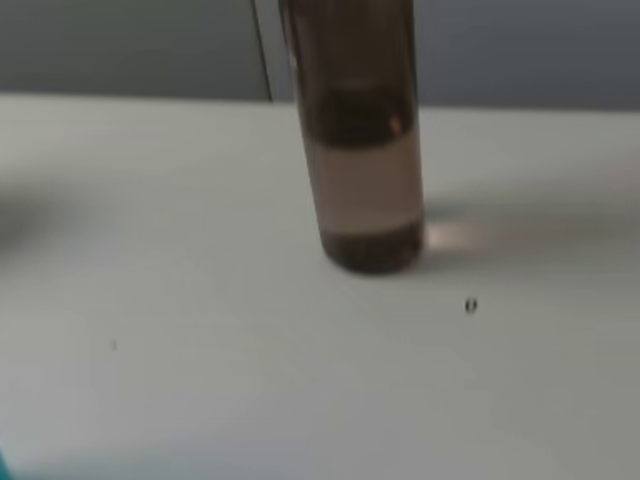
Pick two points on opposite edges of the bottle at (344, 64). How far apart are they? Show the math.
True size ≈ 6.1 cm
Edge pixels: (292, 67), (413, 61)
Size in pixels = √((413 − 292)² + (67 − 61)²) = 121 px
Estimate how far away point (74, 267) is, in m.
0.599
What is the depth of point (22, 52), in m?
0.878
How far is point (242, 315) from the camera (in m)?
0.564
